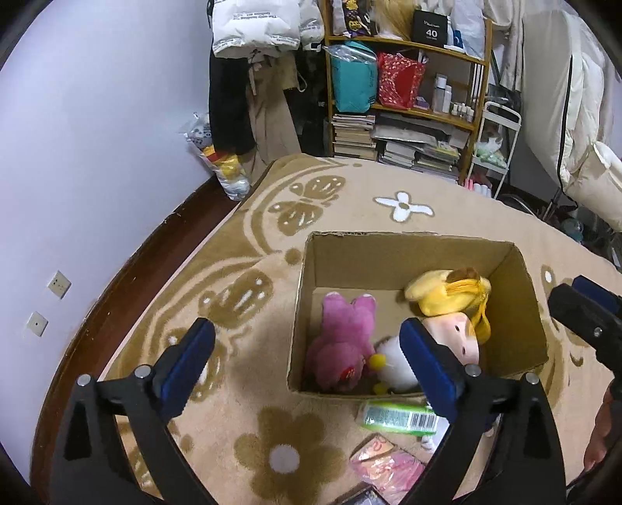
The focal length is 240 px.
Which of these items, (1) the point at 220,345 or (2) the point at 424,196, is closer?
(1) the point at 220,345

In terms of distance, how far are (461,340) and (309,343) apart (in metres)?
0.17

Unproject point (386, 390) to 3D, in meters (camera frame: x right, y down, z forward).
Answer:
(0.081, 0.142, 0.209)

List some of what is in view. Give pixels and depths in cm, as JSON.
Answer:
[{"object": "pink plush", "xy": [345, 333], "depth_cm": 23.2}, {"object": "open brown box", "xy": [420, 267], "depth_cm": 25.3}, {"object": "yellow plush", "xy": [446, 291], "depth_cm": 21.9}, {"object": "barcode", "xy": [423, 423], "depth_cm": 16.1}]

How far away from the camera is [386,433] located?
0.20 metres

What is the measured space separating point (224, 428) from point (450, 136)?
1.29 m

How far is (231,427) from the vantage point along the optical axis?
0.21 m

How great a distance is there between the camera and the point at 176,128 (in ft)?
2.88

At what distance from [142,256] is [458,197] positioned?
1222mm

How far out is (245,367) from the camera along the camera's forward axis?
259mm

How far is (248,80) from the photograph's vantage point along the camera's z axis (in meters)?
0.77

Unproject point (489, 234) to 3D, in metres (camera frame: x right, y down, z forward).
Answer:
(0.347, -0.037, 0.363)

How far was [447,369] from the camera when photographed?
0.07 meters

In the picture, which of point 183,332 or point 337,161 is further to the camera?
point 337,161

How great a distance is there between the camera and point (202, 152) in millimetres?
953

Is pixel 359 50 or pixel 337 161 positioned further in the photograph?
pixel 359 50

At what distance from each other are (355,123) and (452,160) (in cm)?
50.0

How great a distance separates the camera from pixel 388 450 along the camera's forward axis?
174 millimetres
